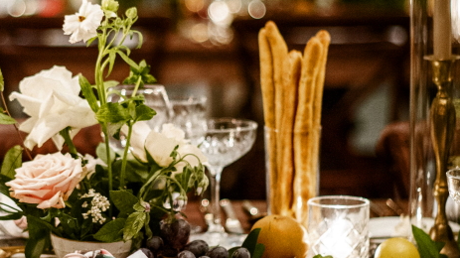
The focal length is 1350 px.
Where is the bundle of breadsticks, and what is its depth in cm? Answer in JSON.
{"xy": [291, 118], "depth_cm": 149.6}
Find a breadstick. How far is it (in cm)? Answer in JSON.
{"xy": [277, 112], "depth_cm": 150.2}
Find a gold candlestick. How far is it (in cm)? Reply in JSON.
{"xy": [442, 151], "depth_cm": 142.4}
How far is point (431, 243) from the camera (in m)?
1.375
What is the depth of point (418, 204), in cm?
144.4
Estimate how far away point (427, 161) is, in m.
1.433
